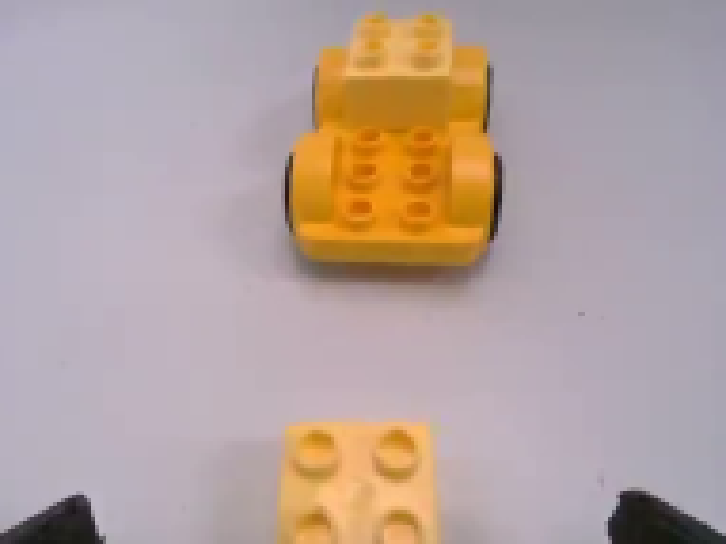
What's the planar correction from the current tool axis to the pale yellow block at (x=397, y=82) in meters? 0.012 to the right and 0.070 up
